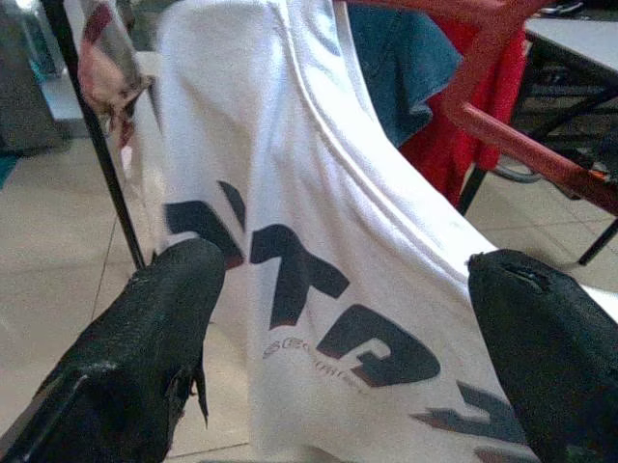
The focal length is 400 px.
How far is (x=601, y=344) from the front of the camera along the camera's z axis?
6.2 centimetres

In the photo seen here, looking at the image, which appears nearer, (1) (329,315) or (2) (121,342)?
(2) (121,342)

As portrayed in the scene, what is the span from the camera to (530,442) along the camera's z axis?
2.90 inches

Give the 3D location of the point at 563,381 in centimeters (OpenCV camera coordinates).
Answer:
(4.2, 2.6, 6.7)

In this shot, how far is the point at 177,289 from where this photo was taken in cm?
7.2

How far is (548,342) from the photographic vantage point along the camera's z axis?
71mm

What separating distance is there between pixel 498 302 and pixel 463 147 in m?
0.593

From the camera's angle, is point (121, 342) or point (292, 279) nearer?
point (121, 342)

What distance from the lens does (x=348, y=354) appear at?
1.000ft

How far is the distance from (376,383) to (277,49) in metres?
0.244

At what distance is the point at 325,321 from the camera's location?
30.0cm

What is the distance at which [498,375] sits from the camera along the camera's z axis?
0.085 m

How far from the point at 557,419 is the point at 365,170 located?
14.9 cm

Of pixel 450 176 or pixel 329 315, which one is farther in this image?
pixel 450 176

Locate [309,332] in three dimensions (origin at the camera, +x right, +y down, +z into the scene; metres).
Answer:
(-0.003, 0.082, 0.318)

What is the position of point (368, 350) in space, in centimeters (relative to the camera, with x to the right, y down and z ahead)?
(4.0, 8.7, 28.6)

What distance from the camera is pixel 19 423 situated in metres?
0.047

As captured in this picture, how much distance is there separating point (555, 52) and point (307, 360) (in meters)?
0.629

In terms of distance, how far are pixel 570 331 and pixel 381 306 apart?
17.9 centimetres

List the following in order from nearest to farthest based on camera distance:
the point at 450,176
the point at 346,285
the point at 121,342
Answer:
the point at 121,342 < the point at 346,285 < the point at 450,176

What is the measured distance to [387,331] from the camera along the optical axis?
25.6 centimetres

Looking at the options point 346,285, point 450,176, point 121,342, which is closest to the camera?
point 121,342

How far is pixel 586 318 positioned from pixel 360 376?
0.266 metres
